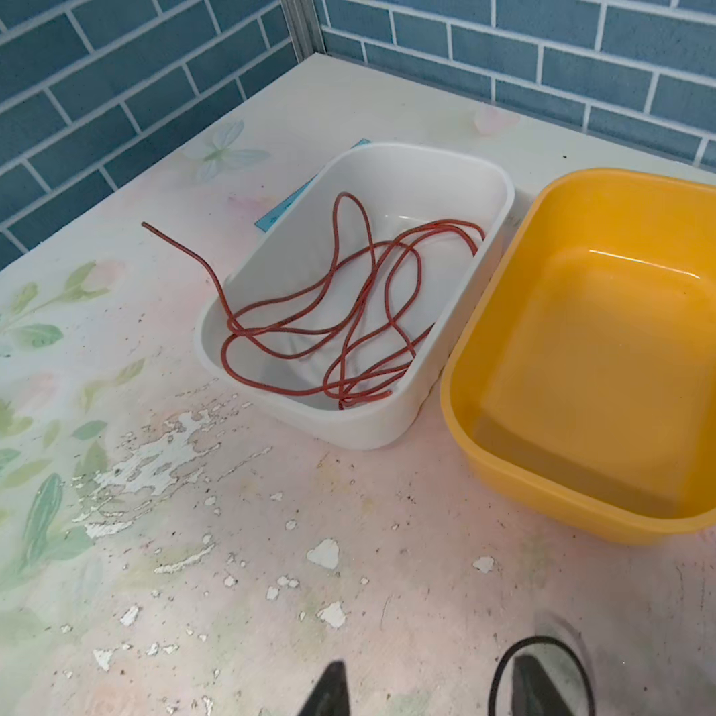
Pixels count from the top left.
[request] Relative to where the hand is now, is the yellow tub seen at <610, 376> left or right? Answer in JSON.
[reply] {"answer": "right"}
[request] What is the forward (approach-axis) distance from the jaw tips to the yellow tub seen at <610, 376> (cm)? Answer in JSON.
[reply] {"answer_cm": 23.9}
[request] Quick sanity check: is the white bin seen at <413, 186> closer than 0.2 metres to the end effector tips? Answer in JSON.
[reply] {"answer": false}
